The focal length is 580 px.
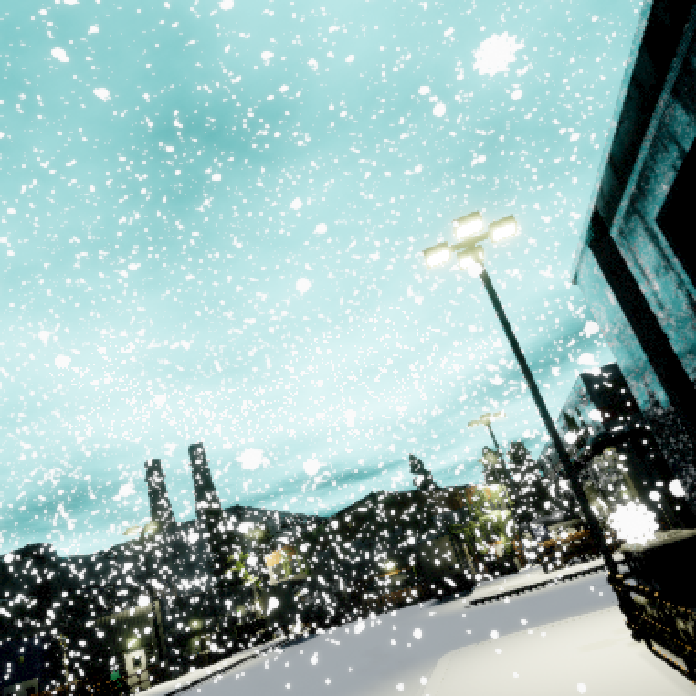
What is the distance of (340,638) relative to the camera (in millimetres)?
34918

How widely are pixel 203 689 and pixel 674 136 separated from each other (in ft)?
105

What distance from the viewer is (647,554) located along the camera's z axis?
9429 millimetres

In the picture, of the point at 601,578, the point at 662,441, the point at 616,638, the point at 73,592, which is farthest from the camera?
the point at 73,592

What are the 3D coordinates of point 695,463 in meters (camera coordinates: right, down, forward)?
(2.99, 1.01, 5.27)

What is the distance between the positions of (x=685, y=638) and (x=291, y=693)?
47.7 feet

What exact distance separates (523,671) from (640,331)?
9.27m

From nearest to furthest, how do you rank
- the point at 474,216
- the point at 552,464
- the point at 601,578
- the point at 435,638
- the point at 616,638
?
the point at 616,638
the point at 474,216
the point at 435,638
the point at 601,578
the point at 552,464

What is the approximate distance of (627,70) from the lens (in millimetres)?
3821

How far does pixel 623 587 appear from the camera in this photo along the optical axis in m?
10.9

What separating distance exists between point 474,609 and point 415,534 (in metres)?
26.2

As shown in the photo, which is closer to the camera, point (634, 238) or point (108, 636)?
point (634, 238)

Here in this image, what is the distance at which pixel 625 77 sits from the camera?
3876mm

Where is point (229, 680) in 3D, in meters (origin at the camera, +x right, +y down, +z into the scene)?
(-6.16, 17.06, 29.13)

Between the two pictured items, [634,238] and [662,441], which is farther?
[662,441]

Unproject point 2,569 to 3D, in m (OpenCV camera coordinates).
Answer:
(-22.75, 14.57, 36.56)

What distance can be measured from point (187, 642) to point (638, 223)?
43495 millimetres

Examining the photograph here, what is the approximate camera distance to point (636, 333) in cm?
554

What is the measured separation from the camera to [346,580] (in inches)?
2201

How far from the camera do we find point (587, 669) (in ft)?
34.9

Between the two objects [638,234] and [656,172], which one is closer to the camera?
[656,172]

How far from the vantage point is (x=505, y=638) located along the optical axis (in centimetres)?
1649

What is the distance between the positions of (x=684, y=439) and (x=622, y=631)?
9.99 metres
